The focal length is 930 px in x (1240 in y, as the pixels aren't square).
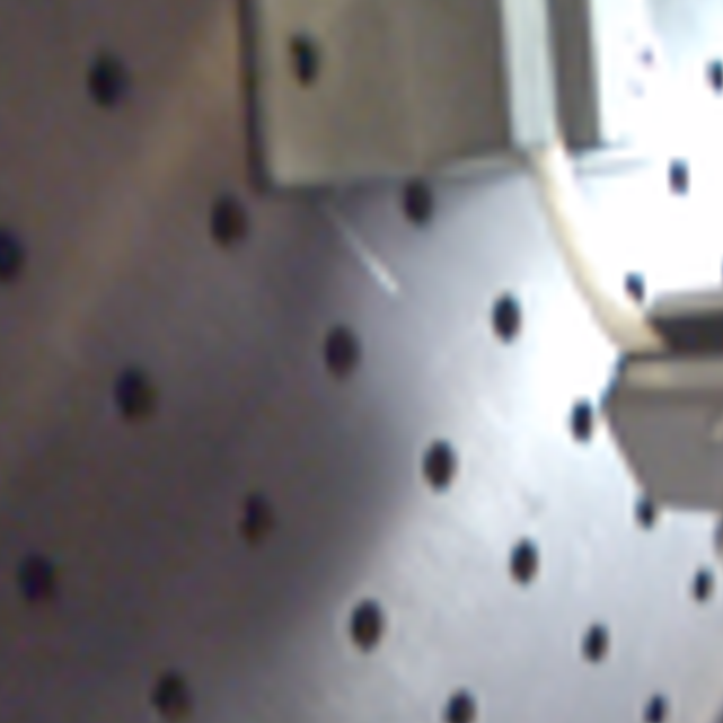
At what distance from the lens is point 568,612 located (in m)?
0.179

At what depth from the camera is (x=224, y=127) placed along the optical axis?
141 mm

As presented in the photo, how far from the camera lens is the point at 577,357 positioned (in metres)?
0.179

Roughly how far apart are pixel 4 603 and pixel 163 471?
1.11 inches

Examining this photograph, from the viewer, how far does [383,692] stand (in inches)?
6.18

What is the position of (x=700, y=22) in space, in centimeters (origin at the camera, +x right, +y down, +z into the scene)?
(7.8, -6.0, 20.0)

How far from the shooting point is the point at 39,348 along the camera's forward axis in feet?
0.416

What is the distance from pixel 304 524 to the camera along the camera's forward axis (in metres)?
0.149

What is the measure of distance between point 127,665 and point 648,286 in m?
0.121

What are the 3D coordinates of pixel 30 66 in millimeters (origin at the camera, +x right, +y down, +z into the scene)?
(-48, -32, 125)

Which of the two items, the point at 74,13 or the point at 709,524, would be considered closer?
the point at 74,13

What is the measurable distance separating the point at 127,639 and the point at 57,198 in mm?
50

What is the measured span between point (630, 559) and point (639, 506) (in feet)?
0.048

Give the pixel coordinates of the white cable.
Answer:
(586, 268)

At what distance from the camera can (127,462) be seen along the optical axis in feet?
0.439

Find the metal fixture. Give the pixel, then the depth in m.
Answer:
(427, 48), 0.149 m

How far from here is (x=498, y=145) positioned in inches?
5.40

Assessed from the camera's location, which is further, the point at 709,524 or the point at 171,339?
the point at 709,524

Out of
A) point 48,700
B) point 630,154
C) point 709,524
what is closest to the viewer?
point 48,700
